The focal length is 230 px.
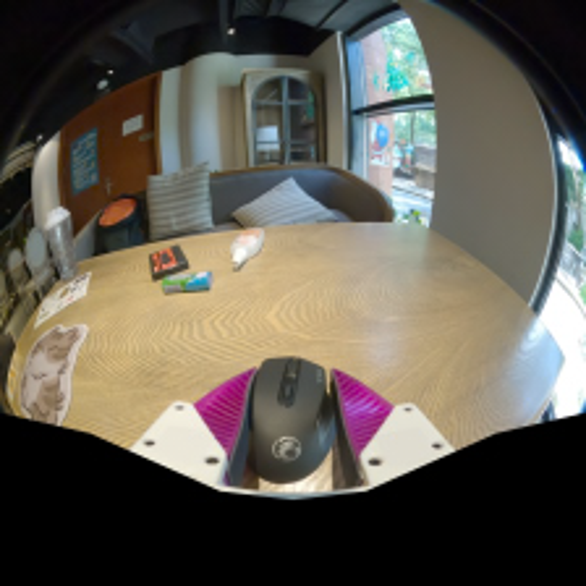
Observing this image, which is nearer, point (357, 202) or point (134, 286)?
point (134, 286)

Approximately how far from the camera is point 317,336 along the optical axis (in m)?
0.264

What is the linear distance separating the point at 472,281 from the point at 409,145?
1.349 m

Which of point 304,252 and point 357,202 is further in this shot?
point 357,202

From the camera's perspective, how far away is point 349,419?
0.304 ft

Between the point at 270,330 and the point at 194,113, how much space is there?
2759mm

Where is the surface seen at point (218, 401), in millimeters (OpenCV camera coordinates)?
(-39, 57, 105)

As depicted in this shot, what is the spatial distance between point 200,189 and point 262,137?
1.258m

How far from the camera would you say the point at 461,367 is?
201 mm

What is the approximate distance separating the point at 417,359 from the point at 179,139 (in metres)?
3.015

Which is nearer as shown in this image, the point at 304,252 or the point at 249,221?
the point at 304,252

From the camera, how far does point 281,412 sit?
111 mm

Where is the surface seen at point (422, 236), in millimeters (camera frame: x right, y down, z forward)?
(360, -155, 553)

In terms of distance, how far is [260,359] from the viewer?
0.775 ft

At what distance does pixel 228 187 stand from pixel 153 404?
4.512 ft

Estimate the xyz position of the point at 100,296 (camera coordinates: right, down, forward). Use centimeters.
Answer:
(-39.5, 1.0, 34.1)

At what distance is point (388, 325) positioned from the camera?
0.897ft

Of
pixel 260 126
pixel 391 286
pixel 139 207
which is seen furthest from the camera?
pixel 260 126

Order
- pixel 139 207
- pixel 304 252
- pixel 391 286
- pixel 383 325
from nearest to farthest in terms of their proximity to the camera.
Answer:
pixel 383 325, pixel 391 286, pixel 304 252, pixel 139 207

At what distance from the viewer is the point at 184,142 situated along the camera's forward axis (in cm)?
202.8

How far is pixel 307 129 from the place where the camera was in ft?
6.787

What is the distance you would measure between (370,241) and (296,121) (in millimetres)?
2270

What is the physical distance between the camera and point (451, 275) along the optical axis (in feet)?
1.234
